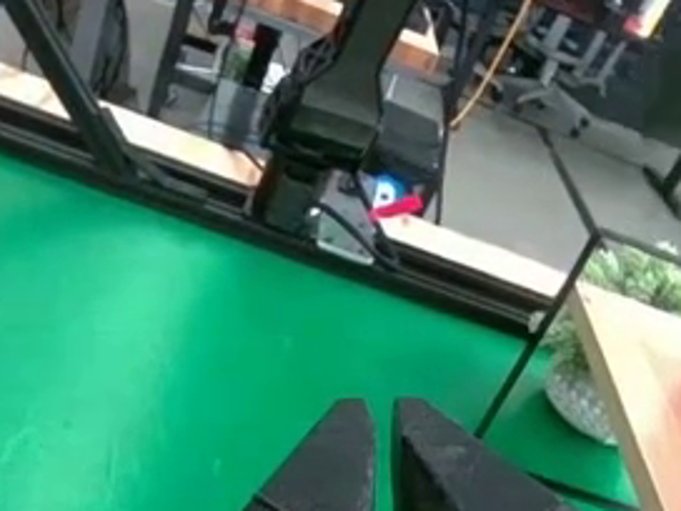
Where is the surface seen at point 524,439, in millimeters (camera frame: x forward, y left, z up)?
(579, -131, -132)

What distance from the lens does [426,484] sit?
83 millimetres

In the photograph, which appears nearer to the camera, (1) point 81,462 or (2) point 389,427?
(1) point 81,462

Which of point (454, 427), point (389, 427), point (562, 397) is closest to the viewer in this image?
point (454, 427)

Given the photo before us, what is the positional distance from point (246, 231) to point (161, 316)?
0.151 m

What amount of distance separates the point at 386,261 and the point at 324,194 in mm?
79

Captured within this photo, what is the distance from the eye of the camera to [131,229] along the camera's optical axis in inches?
25.07

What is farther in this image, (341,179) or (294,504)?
(341,179)

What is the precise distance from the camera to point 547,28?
13.767 ft

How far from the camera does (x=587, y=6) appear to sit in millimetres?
3960

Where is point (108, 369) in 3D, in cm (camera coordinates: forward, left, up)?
(48.3, 14.0, -6.9)

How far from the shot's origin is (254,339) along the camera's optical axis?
56.8 cm

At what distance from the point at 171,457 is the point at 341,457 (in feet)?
1.245

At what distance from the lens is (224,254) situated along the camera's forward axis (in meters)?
0.655

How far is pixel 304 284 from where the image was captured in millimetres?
662

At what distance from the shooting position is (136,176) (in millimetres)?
670

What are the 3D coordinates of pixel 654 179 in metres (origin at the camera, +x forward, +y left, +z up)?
(4.682, -1.775, 0.425)

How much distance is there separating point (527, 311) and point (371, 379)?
8.70 inches

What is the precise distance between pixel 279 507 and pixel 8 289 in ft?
1.604

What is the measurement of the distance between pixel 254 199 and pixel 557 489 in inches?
13.32

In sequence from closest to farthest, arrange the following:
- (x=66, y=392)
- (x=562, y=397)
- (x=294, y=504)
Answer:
(x=294, y=504), (x=66, y=392), (x=562, y=397)

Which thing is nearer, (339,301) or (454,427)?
(454,427)

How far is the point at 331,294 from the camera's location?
26.05 inches
